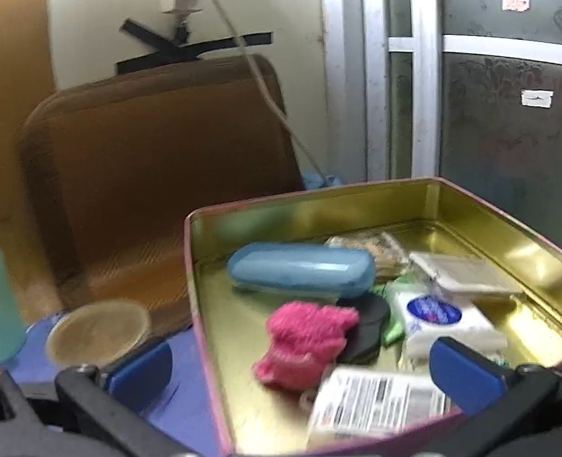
[request] Say which is more distant from the camera: the round lid near (98,333) or the printed label packet near (374,401).
[reply] the round lid
[request] Say which is more distant from the camera: the spot at pixel (199,81) or the tin near (546,253).
[reply] the spot at pixel (199,81)
[request] Say which is more distant from the camera: the white card holder near (463,274) or the spot at pixel (73,399).
[reply] the white card holder near (463,274)
[request] Say which is more distant from the camera: the blue case near (300,268) or the pink cloth near (305,345).
[reply] the blue case
[request] Say which is more distant from the camera: the spot at pixel (370,22) or the spot at pixel (13,216).
[reply] the spot at pixel (370,22)
[request] Say which is more distant from the camera: the spot at pixel (197,45) or the spot at pixel (314,265).
[reply] the spot at pixel (197,45)
